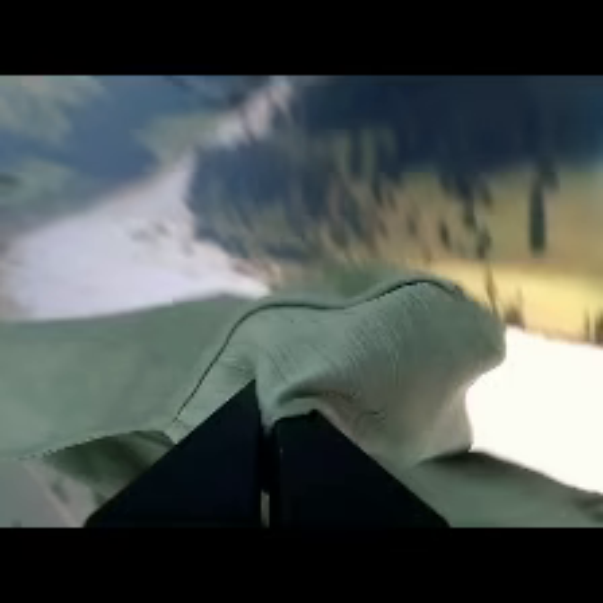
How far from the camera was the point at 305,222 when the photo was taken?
1.469ft

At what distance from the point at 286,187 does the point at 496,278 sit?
0.17 metres

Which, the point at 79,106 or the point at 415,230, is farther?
the point at 79,106

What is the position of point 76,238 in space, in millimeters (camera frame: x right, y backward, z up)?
(-178, -593, 91)

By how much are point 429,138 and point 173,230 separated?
22.2 centimetres

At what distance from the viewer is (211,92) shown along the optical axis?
0.51 metres

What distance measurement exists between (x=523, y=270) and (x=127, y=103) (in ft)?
1.26

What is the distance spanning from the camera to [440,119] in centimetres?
39.9

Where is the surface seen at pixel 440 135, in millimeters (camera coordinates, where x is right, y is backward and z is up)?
(115, -398, 127)

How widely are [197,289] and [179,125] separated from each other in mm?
148

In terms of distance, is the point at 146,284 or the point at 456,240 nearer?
the point at 456,240

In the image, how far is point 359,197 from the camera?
16.76 inches

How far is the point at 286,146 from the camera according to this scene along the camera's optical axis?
465 mm

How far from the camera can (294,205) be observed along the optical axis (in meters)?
0.46

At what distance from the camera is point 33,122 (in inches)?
24.77

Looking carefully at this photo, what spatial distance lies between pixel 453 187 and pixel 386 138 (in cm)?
6.2

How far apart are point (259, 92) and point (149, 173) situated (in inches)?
4.89

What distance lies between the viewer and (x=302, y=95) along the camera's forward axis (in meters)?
0.46

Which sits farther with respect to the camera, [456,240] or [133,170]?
[133,170]

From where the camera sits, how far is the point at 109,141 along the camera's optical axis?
57.8cm

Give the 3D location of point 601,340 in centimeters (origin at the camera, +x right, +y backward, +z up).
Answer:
(18.9, -34.5, -0.4)
